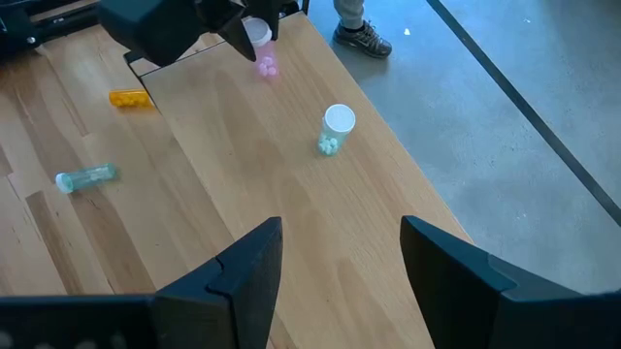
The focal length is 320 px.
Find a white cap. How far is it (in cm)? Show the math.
Location: (340, 117)
Opposite edges: (327, 109), (353, 127)
Apparent size = sqrt((353 - 327)^2 + (127 - 109)^2) = 32 px
Physical size ≈ 2.6 cm
Distance = focal length * physical size / apparent size = 320 * 2.6 / 32 = 26.0 cm
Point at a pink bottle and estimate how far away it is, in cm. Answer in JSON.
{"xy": [257, 28], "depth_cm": 30.8}
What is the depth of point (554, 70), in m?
1.739
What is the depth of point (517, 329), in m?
0.055
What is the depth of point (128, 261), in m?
0.394
